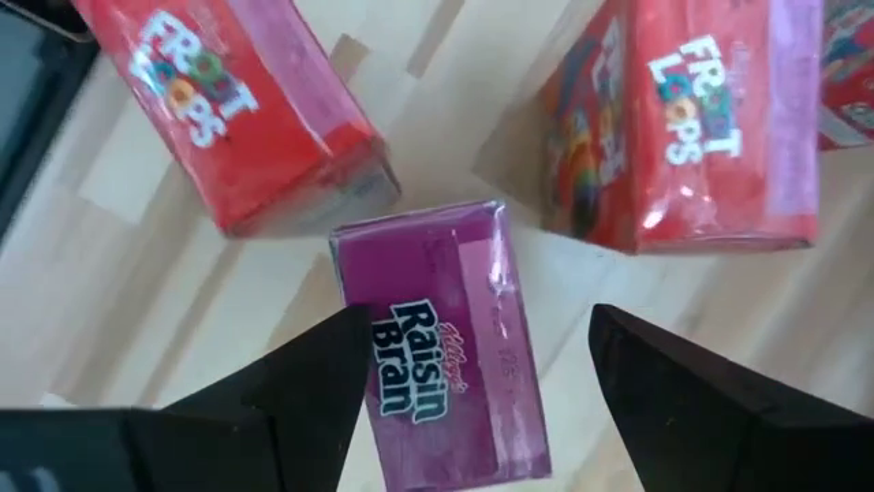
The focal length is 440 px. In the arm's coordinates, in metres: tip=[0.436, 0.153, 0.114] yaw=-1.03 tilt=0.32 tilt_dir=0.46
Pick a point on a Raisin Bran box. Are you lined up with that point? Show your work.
Raisin Bran box: pixel (426, 265)
Where the gripper would land: (481, 323)
Error right in the picture ≈ -0.014 m
Error up in the picture ≈ 0.014 m
Picture right, in the arm's axes = (cos(yaw), sin(yaw)) = (cos(-1.03), sin(-1.03)) = (0.515, -0.857)
Picture up, in the arm's axes = (-sin(yaw), cos(yaw)) = (0.857, 0.515)
Move = error right * picture right + error up * picture up = -0.014 * (0.515, -0.857) + 0.014 * (0.857, 0.515) = (0.005, 0.019) m
Goal = tip + move = (0.436, 0.153) + (0.005, 0.019) = (0.441, 0.172) m
Length of the move = sqrt(0.005^2 + 0.019^2) = 0.01965 m
Lined up (within 0.02 m)? 0.01965 < 0.02, so yes
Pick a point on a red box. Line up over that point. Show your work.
Red box: pixel (275, 142)
Where the gripper would land: (481, 323)
Error right in the picture ≈ -0.048 m
Error up in the picture ≈ 0.042 m
Picture right, in the arm's axes = (cos(yaw), sin(yaw)) = (cos(-1.03), sin(-1.03)) = (0.515, -0.857)
Picture up, in the arm's axes = (-sin(yaw), cos(yaw)) = (0.857, 0.515)
Move = error right * picture right + error up * picture up = -0.048 * (0.515, -0.857) + 0.042 * (0.857, 0.515) = (0.011, 0.063) m
Goal = tip + move = (0.436, 0.153) + (0.011, 0.063) = (0.447, 0.216) m
Length of the move = sqrt(0.011^2 + 0.063^2) = 0.064 m
Already lined up (within 0.02 m)? 0.064 >= 0.02, so no
